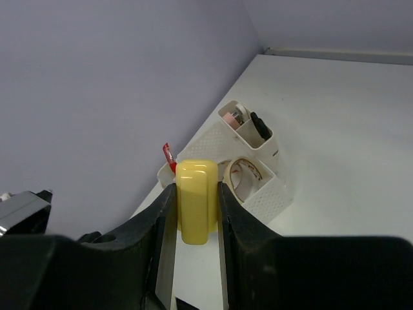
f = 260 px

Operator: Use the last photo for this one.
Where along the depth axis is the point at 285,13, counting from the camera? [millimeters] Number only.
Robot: 623
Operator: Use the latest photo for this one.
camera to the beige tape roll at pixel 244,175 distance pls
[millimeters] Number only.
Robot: 498
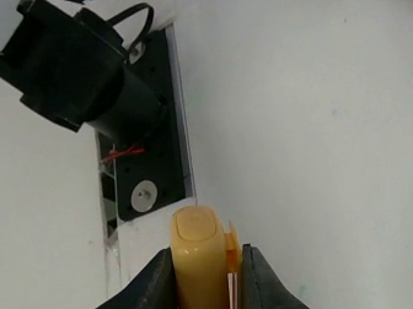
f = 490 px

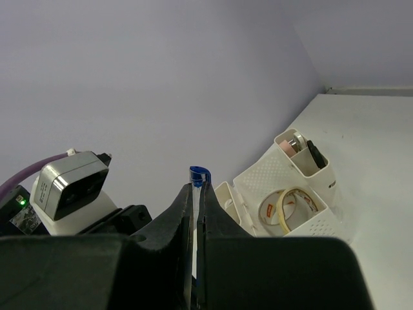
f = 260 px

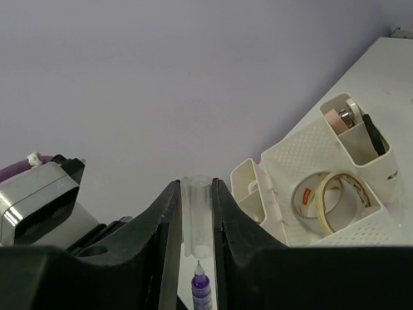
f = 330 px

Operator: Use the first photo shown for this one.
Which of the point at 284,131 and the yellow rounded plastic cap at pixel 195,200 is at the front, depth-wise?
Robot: yellow rounded plastic cap at pixel 195,200
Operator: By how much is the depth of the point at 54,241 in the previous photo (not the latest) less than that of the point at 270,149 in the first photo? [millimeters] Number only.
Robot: 376
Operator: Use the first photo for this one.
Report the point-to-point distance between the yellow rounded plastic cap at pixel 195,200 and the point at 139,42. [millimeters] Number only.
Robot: 522
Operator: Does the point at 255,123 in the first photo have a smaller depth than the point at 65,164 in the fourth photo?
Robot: No
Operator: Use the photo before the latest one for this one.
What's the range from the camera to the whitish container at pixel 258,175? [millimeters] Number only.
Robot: 559
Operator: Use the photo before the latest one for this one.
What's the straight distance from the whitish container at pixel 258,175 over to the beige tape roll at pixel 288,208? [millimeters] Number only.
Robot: 98
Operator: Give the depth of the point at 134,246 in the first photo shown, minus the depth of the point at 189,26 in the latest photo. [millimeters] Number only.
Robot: -509
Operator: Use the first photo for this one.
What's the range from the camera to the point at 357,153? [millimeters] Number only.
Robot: 447
